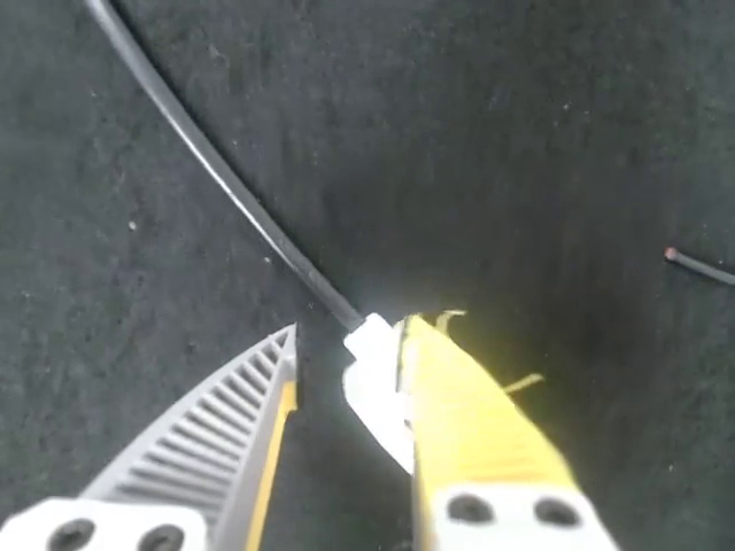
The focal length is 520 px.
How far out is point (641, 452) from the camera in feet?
0.509

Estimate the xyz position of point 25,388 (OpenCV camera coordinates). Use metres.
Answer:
(-0.081, 0.029, 0.129)

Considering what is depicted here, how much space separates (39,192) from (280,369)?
0.222 ft

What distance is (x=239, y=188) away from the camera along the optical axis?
0.122 metres

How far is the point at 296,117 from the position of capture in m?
0.120

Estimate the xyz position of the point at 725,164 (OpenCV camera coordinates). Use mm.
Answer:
(96, -27, 136)

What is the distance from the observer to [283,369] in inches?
4.30

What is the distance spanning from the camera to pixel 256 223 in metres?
0.125

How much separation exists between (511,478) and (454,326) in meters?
0.060

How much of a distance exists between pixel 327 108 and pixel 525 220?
57mm

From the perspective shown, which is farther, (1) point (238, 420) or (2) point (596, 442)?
(2) point (596, 442)

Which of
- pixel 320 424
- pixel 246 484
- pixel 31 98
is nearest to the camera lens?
pixel 246 484

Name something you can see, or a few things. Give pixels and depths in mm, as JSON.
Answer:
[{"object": "black cloth", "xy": [551, 139], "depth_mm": 128}, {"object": "white two-prong plug", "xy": [374, 390], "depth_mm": 135}]

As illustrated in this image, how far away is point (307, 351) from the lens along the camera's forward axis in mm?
135

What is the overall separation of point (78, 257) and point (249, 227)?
1.57 inches

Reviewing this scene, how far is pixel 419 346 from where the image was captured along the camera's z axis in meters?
0.121

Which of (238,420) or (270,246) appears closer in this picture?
(238,420)

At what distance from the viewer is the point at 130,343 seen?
0.129m
